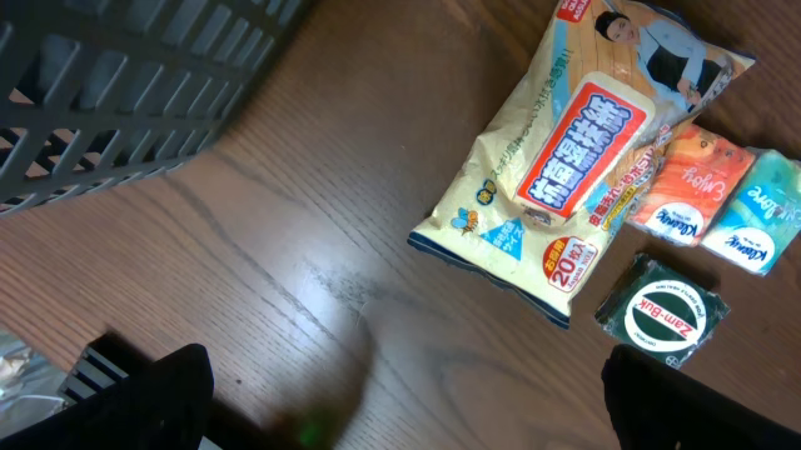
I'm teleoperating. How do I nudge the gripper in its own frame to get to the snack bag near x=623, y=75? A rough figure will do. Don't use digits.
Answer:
right one hundred thirty-one millimetres, then up forty-seven millimetres, then forward one hundred eighty-three millimetres
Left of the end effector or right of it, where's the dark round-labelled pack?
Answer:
right
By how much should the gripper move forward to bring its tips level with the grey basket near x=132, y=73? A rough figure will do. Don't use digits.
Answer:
one hundred seven millimetres
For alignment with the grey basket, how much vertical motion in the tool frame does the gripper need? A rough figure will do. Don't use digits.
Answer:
up fifty-six millimetres
